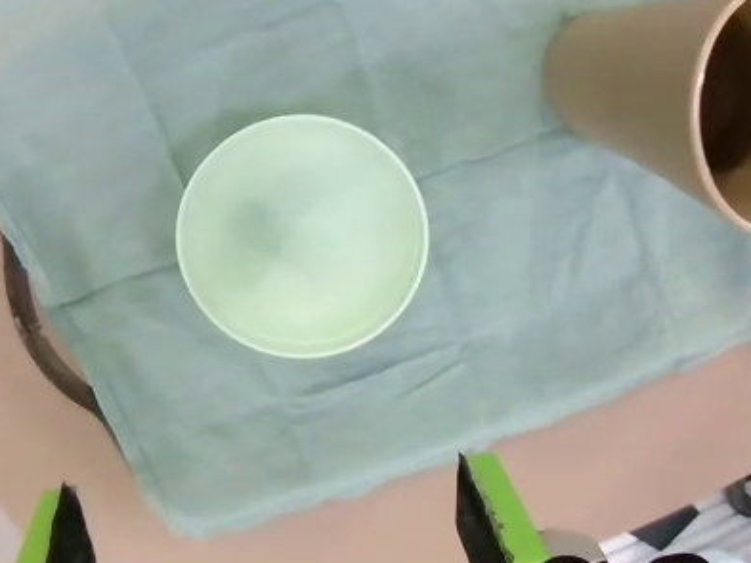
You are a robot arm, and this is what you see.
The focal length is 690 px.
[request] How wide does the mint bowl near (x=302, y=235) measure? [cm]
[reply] About 11.7 cm, judging by the image.
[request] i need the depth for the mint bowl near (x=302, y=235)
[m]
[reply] Depth: 0.357 m.
